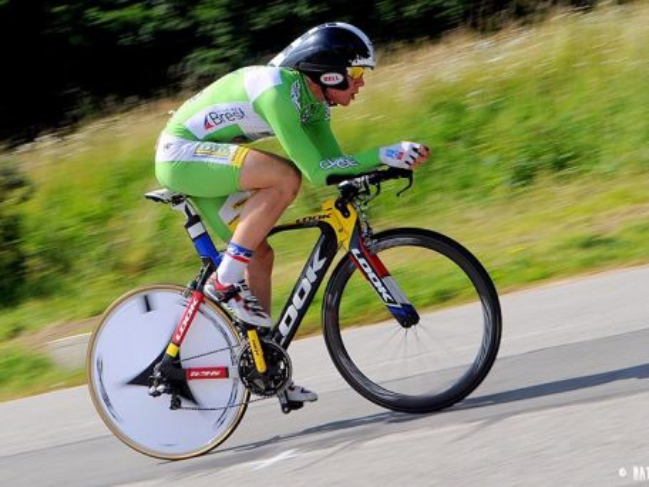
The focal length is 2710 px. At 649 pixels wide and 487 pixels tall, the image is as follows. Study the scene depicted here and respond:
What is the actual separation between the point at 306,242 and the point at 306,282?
8768mm

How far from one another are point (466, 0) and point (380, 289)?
121ft

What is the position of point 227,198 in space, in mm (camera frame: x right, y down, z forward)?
(-442, -203, 12293)

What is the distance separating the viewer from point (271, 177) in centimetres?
1168

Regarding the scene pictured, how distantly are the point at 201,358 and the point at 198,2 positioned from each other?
135 ft

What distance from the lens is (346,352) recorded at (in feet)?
39.6

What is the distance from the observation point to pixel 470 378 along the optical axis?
11718mm

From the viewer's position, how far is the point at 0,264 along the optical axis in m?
25.0

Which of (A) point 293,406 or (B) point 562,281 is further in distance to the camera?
(B) point 562,281

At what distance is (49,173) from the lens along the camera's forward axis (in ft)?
104

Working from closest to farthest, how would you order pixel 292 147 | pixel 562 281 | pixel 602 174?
pixel 292 147
pixel 562 281
pixel 602 174

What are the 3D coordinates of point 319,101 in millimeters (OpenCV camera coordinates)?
(-22, -621, 11891)

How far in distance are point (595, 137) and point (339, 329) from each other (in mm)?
12942

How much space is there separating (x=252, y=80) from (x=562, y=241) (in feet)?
26.1

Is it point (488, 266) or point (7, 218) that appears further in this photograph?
point (7, 218)

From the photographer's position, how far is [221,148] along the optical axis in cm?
1182

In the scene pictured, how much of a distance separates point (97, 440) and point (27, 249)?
12.7 meters

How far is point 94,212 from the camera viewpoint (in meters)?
28.1

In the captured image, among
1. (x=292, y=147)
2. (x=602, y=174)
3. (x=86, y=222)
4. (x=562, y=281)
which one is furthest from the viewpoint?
(x=86, y=222)

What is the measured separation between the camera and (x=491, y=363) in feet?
38.4

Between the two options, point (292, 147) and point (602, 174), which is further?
point (602, 174)

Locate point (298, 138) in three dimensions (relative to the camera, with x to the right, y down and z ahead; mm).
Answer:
(-110, -437, 11312)

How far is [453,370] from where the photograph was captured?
1189 cm
